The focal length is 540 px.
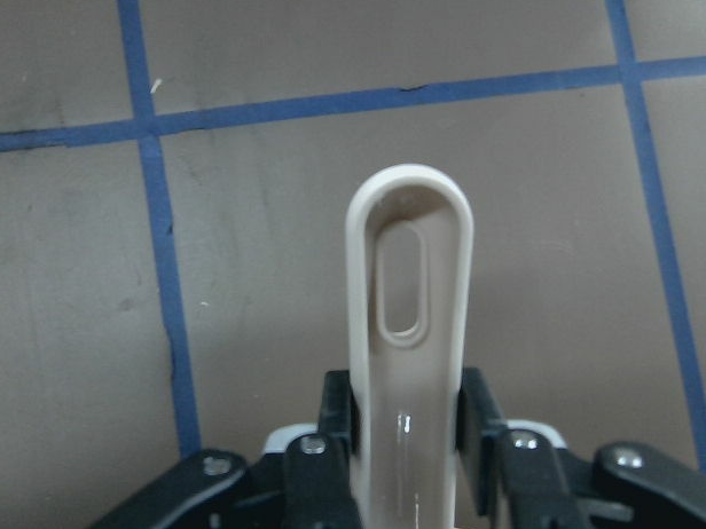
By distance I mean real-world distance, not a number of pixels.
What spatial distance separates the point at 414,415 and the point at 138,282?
153mm

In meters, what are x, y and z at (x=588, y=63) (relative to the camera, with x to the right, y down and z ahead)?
(0.118, -0.101, 0.265)

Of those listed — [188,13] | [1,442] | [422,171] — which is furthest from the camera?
[188,13]

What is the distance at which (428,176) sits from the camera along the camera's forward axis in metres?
0.130

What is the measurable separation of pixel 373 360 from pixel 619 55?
216 millimetres

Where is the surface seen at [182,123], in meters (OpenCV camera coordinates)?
(-0.080, -0.067, 0.255)

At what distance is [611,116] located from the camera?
26.3cm

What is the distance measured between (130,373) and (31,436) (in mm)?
50

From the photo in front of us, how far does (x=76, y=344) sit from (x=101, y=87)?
4.73 inches

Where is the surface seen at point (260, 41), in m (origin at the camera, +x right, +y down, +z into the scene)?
(-0.045, -0.108, 0.260)

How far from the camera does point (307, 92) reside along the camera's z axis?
25.9cm

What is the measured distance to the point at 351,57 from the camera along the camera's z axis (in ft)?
0.857

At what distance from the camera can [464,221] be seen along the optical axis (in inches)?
5.42

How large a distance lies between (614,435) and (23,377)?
0.272 m

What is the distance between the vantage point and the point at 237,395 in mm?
245

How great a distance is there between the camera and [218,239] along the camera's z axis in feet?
0.824

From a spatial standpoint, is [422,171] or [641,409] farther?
[641,409]

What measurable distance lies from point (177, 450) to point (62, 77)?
0.182 metres

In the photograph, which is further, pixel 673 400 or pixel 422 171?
pixel 673 400

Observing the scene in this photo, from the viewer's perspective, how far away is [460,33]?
264mm

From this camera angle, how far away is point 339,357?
24.8 centimetres

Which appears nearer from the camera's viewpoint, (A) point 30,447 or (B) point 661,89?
(A) point 30,447

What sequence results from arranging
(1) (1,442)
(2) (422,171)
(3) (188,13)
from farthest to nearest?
(3) (188,13)
(1) (1,442)
(2) (422,171)
